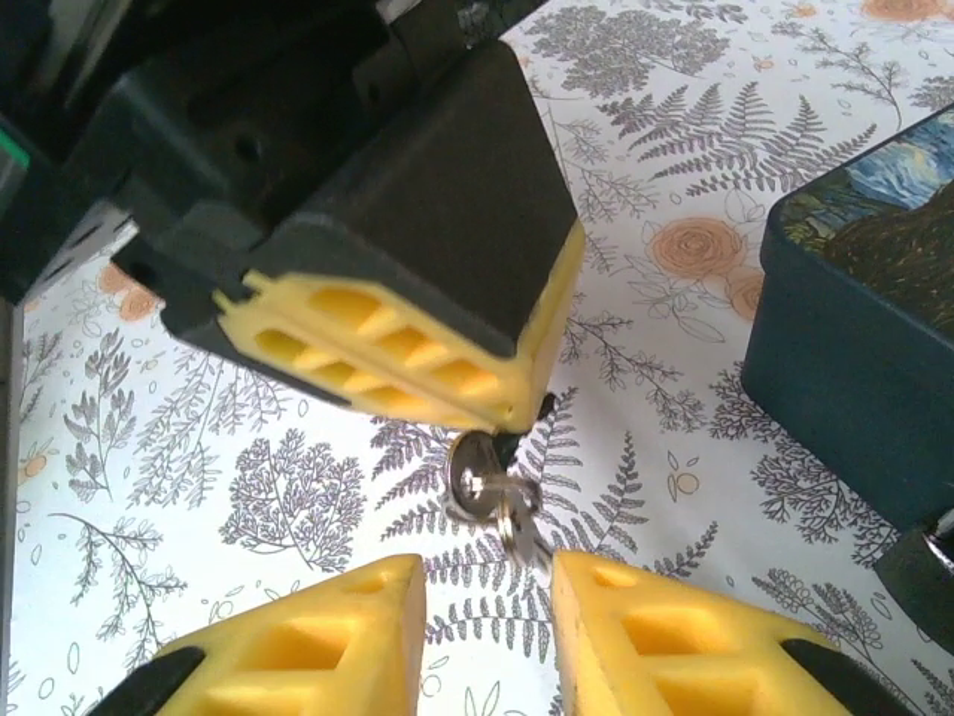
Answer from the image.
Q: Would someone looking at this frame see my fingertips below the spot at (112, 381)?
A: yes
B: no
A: A
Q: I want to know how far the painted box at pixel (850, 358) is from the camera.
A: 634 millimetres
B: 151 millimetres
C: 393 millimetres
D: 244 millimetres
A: B
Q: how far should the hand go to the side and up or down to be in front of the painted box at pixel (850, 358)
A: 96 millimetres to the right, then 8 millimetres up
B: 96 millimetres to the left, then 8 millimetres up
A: A
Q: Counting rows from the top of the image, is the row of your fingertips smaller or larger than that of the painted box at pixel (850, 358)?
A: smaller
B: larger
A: B
